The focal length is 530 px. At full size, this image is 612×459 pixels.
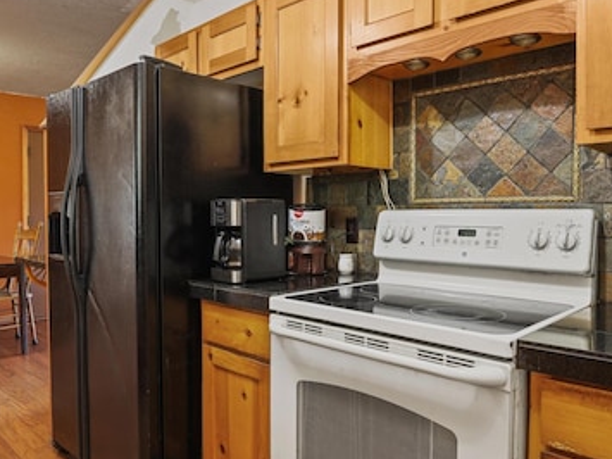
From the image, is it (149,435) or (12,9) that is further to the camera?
(12,9)

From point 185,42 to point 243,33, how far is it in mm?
512

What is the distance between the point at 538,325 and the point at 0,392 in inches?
130

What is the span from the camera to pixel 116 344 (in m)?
2.01

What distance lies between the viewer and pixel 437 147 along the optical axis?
6.61ft

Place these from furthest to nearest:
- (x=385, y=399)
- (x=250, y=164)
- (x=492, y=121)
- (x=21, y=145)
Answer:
(x=21, y=145), (x=250, y=164), (x=492, y=121), (x=385, y=399)

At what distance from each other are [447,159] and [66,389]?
6.28 ft

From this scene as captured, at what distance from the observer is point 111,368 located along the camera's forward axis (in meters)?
2.05

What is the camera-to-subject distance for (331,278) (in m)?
2.11

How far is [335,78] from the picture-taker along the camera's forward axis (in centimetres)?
195

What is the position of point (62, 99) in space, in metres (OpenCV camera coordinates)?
(-1.06, -0.57, 2.28)

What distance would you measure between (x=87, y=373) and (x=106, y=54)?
2.18 meters

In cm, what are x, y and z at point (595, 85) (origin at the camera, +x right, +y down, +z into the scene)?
(72, -36, 135)

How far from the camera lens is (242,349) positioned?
1843 mm

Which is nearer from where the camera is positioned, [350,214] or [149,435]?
[149,435]

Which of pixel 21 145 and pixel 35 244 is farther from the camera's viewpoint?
pixel 21 145

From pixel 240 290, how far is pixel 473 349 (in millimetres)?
875

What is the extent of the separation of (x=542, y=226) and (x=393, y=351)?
657 mm

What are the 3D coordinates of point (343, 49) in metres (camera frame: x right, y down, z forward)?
(0.14, -0.66, 1.93)

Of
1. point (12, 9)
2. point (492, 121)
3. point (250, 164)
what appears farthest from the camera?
point (12, 9)

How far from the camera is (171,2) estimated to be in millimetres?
3048

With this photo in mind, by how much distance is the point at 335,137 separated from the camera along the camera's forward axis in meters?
1.96

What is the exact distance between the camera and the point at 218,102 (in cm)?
213
